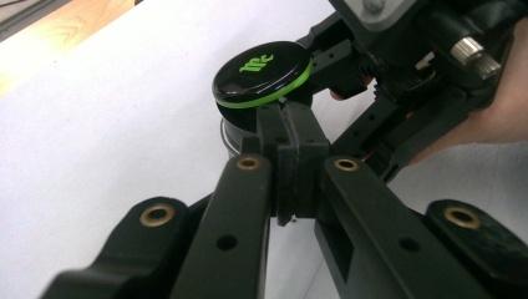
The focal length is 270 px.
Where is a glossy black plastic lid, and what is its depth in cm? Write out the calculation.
Position in the image: (268, 71)
Opposite edges: (213, 93), (309, 57)
Apparent span = sqrt((309 - 213)^2 + (93 - 57)^2) = 103 px
Physical span: about 4.8 cm
Depth = focal length * physical span / apparent span = 270 * 4.8 / 103 = 12.6 cm
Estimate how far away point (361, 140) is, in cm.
12.3
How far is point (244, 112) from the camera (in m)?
0.119
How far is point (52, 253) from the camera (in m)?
0.176
